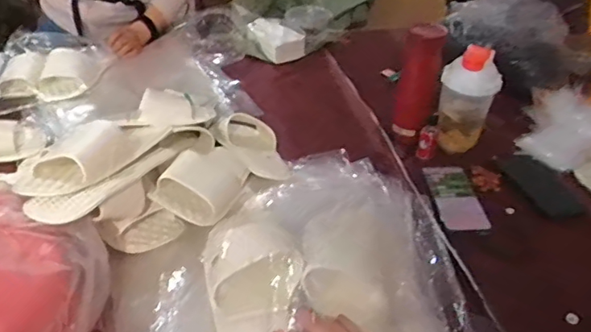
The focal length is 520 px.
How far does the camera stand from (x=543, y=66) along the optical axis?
1259 mm

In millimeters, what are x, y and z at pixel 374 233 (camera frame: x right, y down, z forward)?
(114, 97, 753)

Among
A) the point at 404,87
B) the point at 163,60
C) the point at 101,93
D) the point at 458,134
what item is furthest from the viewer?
the point at 404,87

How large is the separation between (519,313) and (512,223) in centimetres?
19.2

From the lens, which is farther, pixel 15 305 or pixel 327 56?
pixel 327 56

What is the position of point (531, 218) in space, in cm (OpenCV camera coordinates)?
(38.6, 8.6, 85.9)

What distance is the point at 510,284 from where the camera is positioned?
740mm

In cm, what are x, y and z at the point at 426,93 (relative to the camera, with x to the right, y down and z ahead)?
(35.3, -19.4, 141.2)

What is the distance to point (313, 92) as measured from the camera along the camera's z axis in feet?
4.024

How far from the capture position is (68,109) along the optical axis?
1.055 meters

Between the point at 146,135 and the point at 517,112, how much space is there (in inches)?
31.29

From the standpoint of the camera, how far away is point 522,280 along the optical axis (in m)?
0.751

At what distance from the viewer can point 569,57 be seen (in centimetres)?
127.2

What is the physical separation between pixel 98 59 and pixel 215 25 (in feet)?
1.052

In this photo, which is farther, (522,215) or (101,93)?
(101,93)

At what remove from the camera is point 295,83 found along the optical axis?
123.2 centimetres

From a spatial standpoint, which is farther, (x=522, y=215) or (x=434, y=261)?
(x=522, y=215)

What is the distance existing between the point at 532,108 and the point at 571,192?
0.976 ft

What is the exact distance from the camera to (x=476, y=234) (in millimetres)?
820

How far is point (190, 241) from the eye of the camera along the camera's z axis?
74.7cm

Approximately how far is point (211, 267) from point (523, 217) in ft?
1.715

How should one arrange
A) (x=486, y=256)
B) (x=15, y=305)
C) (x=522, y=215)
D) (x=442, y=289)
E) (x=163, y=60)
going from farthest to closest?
(x=163, y=60) > (x=522, y=215) > (x=486, y=256) > (x=442, y=289) > (x=15, y=305)

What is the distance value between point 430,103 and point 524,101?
31.1 centimetres
